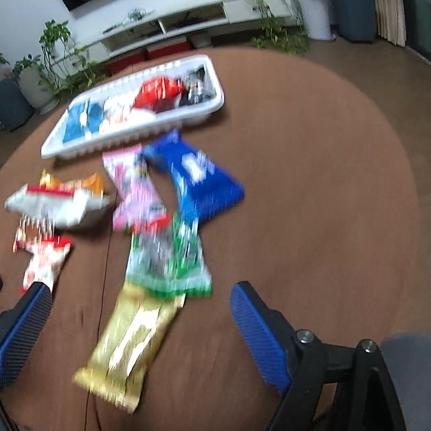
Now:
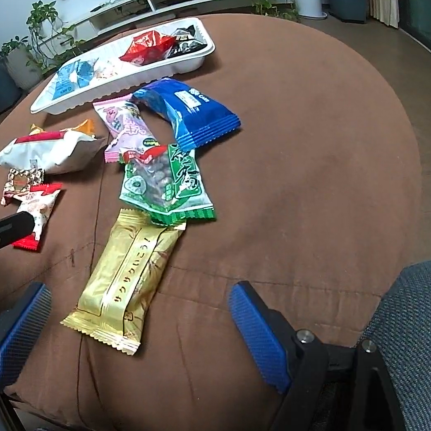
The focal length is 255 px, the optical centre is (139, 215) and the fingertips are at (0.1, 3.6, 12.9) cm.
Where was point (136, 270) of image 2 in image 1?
[139, 338]
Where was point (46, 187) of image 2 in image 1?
[57, 239]
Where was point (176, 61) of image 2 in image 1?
[185, 113]
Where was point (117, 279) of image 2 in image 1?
[121, 345]
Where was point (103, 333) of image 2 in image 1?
[108, 391]
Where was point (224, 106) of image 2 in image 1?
[228, 177]
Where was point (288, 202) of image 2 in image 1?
[280, 280]
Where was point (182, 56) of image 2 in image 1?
[191, 107]
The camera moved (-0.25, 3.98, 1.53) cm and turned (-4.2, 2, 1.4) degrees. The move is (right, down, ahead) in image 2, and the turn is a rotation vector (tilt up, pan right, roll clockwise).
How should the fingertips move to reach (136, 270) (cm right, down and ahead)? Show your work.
Same point in image 1: (139, 338)
Lens distortion: too large to triangulate
Depth ≈ 14.6 cm
Right of the camera = (x − centre x) × depth / focal length = (136 − 139) × 14.6 / 255 = -0.2 cm
Down from the camera = (y − centre y) × depth / focal length = (270 − 215) × 14.6 / 255 = 3.1 cm
Offset = (right, down, depth) − fingertips = (-0.2, 3.1, 14.6) − (0.1, 3.6, 12.9) = (-0.3, -0.5, 1.7) cm
Between the fingers? no
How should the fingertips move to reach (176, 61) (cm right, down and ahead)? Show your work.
Same point in image 1: (185, 113)
Lens distortion: too large to triangulate
Depth ≈ 25.5 cm
Right of the camera ≈ 4.4 cm
Down from the camera ≈ -18.0 cm
Offset = (right, down, depth) − fingertips = (4.4, -18.0, 25.5) − (0.1, 3.6, 12.9) = (4.3, -21.6, 12.6) cm
Between the fingers? no
